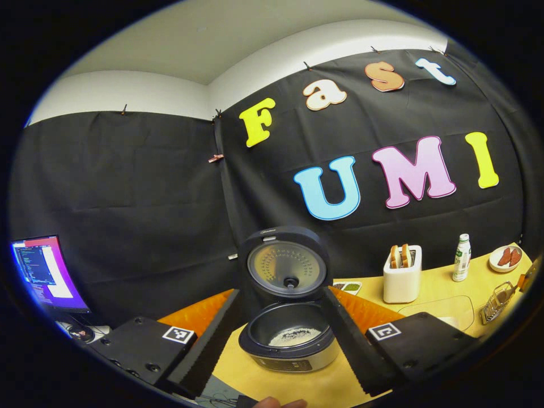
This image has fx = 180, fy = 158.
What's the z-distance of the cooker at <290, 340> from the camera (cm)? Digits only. 36.8
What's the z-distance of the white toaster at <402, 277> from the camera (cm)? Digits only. 39.6
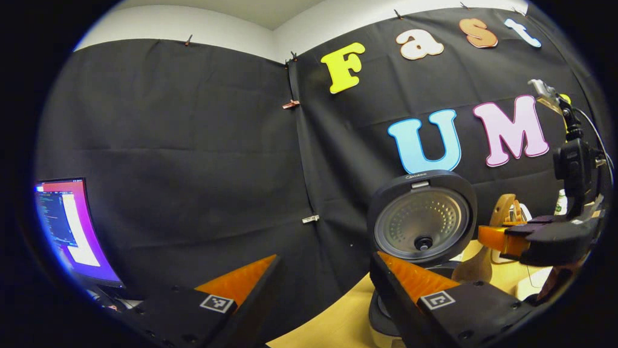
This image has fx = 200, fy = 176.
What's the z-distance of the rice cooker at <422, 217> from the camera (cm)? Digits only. 34.9
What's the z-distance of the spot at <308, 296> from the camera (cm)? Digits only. 91.9
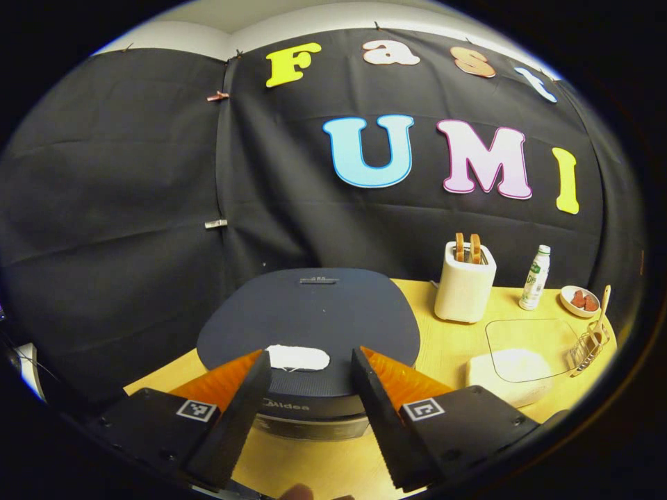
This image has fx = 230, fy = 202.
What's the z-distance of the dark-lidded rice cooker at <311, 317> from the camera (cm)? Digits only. 19.1
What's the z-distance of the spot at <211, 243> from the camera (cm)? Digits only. 89.5
